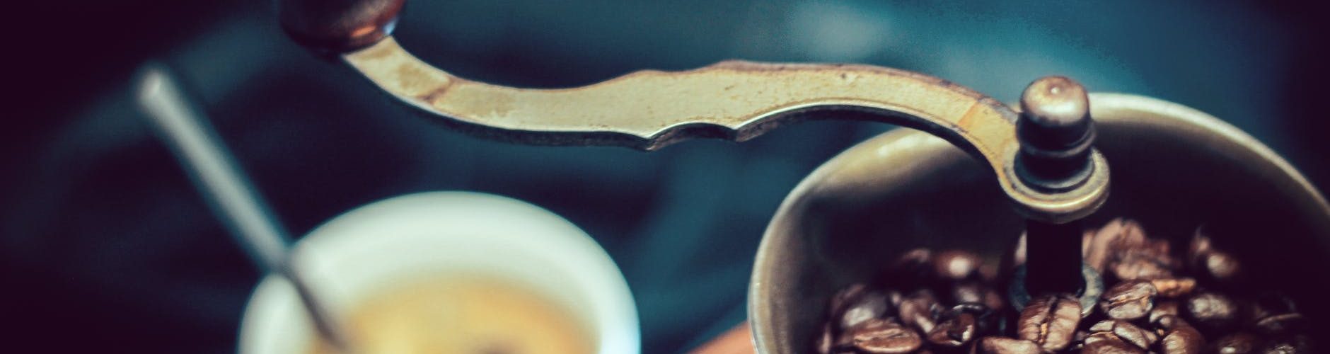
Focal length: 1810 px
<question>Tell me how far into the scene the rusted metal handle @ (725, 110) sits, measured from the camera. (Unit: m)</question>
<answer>Close to 0.316 m.</answer>
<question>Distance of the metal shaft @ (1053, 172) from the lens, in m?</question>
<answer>The metal shaft @ (1053, 172) sits about 0.301 m away.</answer>
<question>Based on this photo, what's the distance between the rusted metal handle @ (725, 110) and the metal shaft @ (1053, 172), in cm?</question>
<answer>5.7 cm</answer>
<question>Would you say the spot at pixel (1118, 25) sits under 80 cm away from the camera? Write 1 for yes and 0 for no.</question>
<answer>1</answer>
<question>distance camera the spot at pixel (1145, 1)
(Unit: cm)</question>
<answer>Depth: 41.2 cm.</answer>
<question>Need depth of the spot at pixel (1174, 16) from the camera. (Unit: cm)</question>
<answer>It's roughly 41.0 cm from the lens.</answer>
